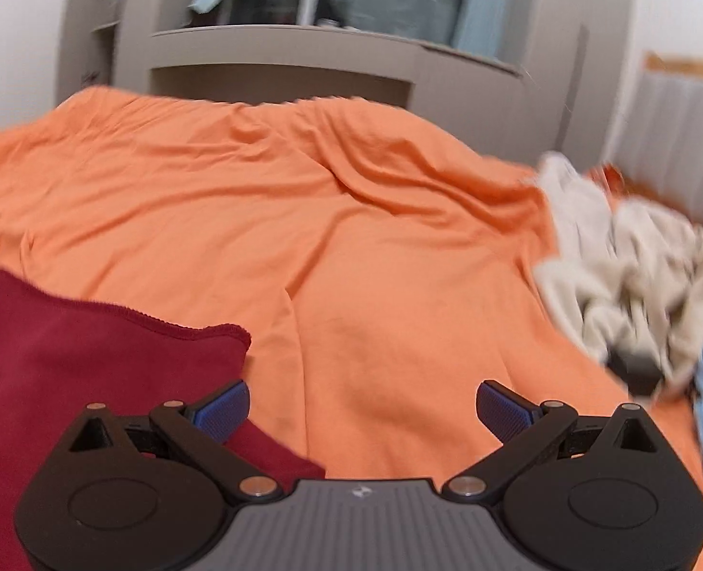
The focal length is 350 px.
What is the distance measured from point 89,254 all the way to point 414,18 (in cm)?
247.5

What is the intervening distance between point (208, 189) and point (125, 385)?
39.4 cm

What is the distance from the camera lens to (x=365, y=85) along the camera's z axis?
1.502 metres

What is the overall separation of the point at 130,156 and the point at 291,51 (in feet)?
3.484

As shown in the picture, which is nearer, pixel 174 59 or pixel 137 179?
pixel 137 179

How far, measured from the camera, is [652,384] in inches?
10.43

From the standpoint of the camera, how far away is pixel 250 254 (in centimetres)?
37.7

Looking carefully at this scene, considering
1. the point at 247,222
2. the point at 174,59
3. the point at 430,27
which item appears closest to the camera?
the point at 247,222

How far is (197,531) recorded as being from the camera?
0.134ft

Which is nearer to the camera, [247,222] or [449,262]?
[449,262]

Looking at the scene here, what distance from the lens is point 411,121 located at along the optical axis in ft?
2.125

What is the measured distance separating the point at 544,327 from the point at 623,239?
0.916ft

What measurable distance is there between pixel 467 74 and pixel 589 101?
25.07 inches

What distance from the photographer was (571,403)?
20.8 centimetres

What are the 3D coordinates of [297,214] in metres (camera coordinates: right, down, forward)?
(-0.076, -0.100, 0.492)

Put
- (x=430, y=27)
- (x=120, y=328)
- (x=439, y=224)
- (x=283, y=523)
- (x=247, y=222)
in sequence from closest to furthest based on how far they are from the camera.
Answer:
(x=283, y=523)
(x=120, y=328)
(x=247, y=222)
(x=439, y=224)
(x=430, y=27)

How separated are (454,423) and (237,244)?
304mm

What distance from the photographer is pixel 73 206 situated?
1.420 feet

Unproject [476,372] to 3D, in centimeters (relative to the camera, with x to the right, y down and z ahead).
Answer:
(8.4, 5.8, 22.6)

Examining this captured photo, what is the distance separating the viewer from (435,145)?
61.5 cm

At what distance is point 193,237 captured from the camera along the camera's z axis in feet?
1.303

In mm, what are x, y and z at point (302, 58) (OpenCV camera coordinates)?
(-231, -1032, 1375)

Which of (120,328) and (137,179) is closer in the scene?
(120,328)
